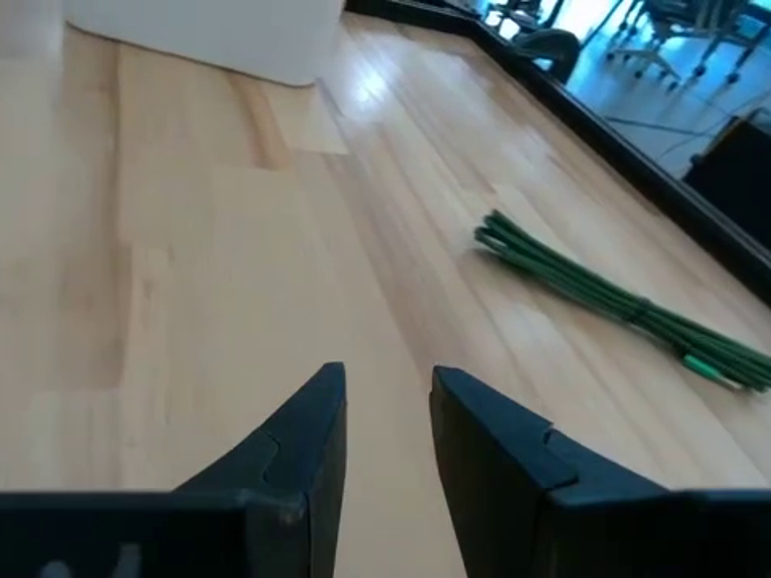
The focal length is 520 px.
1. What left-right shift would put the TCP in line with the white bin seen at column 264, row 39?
0.064 m left, approximately.
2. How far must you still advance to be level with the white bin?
Roughly 0.281 m.
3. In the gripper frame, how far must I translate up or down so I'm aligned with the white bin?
Offset is 0.092 m up.
